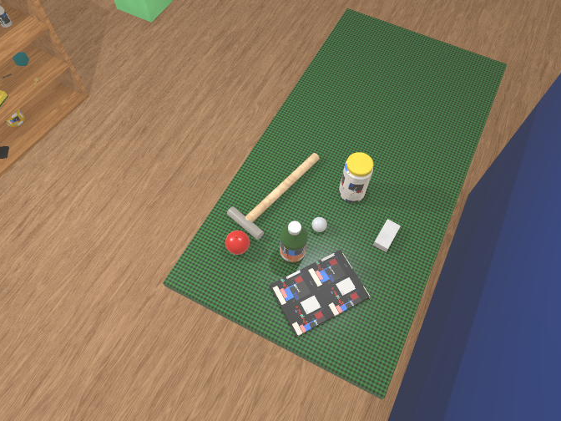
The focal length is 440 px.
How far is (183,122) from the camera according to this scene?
2.301 m

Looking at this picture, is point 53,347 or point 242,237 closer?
point 242,237

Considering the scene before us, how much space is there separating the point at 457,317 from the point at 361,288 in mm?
444

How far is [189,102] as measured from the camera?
7.758 ft

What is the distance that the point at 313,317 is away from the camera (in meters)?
1.058

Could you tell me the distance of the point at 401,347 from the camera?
1.036 meters

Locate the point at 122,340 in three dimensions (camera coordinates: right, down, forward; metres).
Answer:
(-0.628, 0.516, 1.779)

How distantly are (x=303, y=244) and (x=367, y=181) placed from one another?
247 mm

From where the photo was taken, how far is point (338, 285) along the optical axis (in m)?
1.096

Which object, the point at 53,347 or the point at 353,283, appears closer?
the point at 353,283

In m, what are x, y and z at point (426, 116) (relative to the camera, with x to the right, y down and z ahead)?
(0.452, -0.291, 1.367)

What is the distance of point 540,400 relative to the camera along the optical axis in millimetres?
670

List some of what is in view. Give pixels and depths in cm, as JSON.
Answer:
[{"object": "ball", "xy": [319, 224], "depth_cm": 114.4}, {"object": "block", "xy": [386, 235], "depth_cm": 114.7}, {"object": "hammer", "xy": [270, 200], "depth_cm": 119.2}, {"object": "jar", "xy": [356, 177], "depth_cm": 110.7}]

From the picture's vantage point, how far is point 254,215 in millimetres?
1170

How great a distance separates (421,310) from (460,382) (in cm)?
80.4

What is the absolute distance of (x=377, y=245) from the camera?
1144 mm

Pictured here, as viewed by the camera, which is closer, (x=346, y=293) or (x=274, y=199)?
(x=346, y=293)

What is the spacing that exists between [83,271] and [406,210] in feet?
4.604
